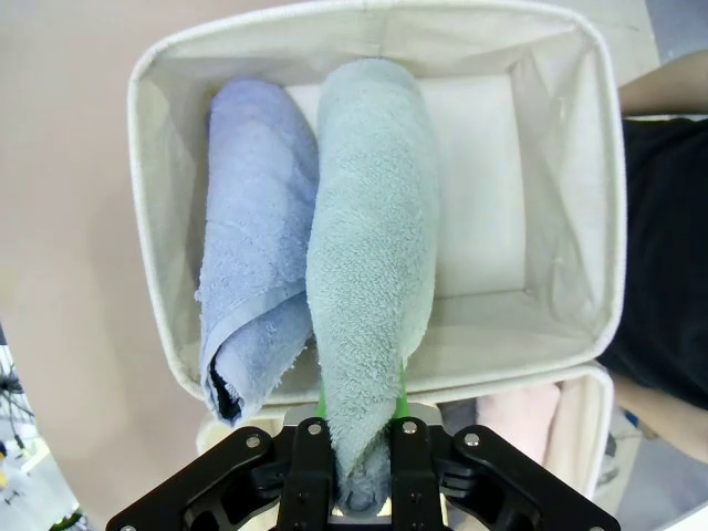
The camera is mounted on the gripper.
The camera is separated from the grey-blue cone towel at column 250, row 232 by 0.205 m.
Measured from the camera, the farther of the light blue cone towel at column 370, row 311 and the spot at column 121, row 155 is the spot at column 121, row 155.
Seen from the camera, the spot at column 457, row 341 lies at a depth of 0.268 m.
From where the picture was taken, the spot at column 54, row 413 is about 0.397 m away.
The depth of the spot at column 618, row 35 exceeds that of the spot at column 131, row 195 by 0.722 m.
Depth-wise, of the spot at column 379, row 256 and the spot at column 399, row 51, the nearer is the spot at column 379, row 256.
